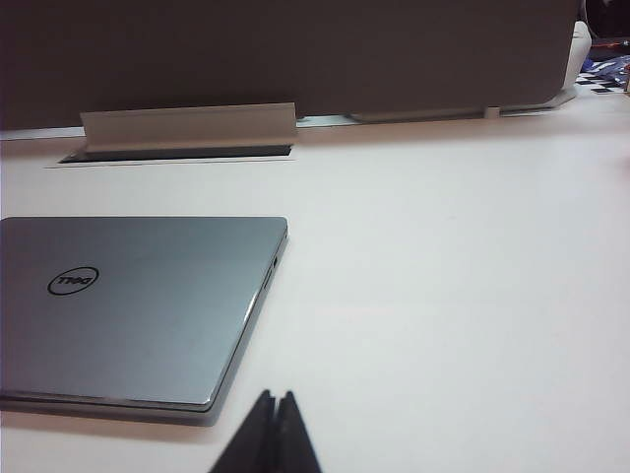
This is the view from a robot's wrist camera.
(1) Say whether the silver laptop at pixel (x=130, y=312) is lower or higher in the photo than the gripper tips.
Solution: higher
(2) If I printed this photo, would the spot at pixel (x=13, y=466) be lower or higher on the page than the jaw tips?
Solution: lower
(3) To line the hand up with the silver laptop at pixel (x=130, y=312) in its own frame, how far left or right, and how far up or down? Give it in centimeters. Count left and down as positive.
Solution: (+13.8, +14.5)
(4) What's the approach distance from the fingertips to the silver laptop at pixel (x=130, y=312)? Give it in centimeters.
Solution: 19.2
